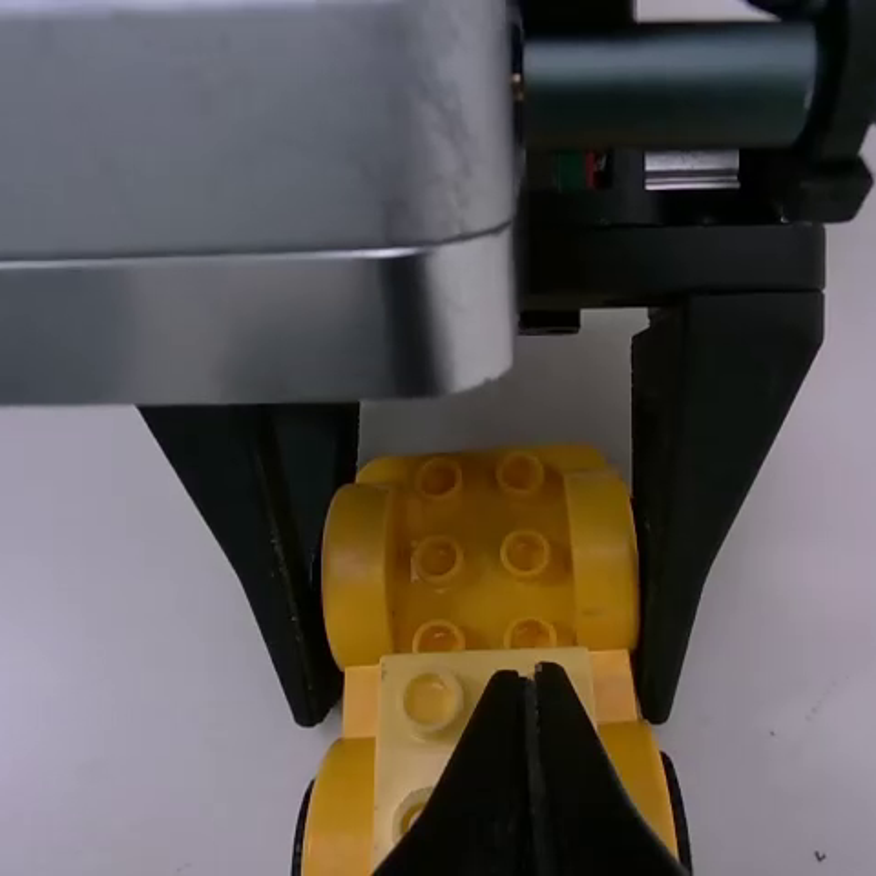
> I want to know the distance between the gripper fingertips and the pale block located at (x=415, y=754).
Roughly 1.8 cm.
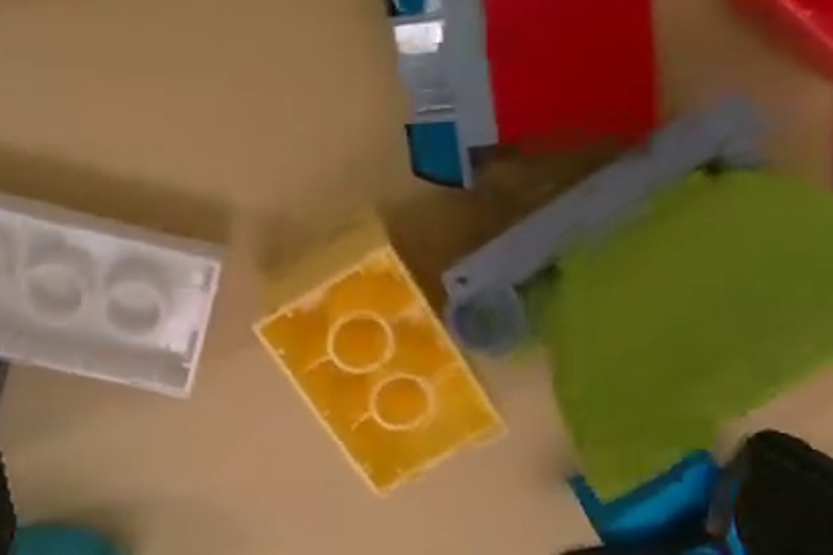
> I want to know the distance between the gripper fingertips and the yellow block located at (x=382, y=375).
Roughly 7.1 cm.
